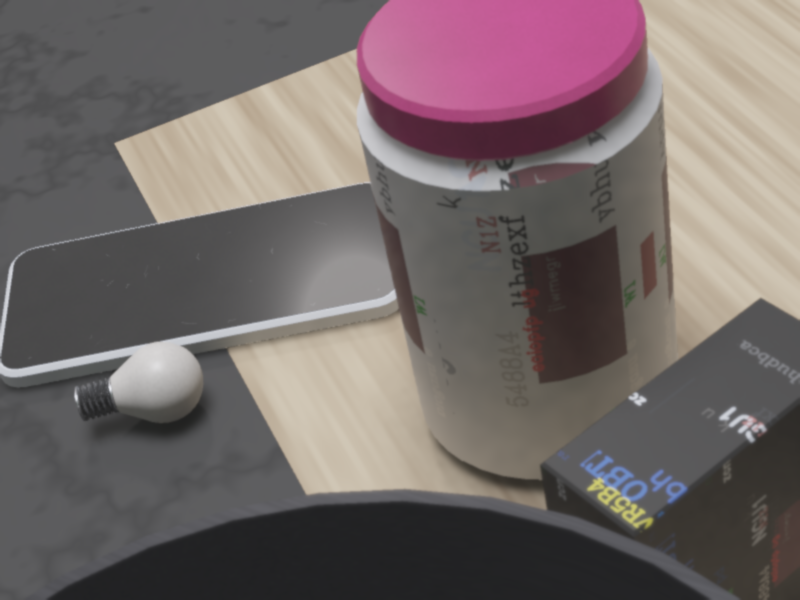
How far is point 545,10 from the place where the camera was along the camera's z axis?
14.73 inches

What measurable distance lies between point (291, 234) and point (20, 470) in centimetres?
12.5

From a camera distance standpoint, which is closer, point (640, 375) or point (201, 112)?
point (640, 375)

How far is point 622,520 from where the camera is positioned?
0.307 metres

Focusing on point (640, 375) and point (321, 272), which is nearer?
point (640, 375)

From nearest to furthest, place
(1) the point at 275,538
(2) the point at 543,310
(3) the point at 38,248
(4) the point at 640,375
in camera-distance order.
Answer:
(1) the point at 275,538 → (2) the point at 543,310 → (4) the point at 640,375 → (3) the point at 38,248

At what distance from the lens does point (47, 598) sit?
0.284 m

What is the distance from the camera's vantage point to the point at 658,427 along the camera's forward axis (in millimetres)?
324

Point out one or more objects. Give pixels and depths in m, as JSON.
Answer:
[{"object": "jar", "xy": [520, 214], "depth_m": 0.361}]

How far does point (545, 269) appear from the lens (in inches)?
14.69

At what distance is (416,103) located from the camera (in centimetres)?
35.4

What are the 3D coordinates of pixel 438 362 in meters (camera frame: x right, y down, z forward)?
(0.011, 0.017, 0.412)

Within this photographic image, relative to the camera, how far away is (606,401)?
410mm

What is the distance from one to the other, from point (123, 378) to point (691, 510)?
0.701 ft

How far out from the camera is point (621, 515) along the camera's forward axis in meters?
0.308

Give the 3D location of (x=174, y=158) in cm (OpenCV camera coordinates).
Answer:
(-8.9, -5.6, 58.7)

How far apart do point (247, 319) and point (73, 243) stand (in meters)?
0.087

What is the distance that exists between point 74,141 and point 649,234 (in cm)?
30.2
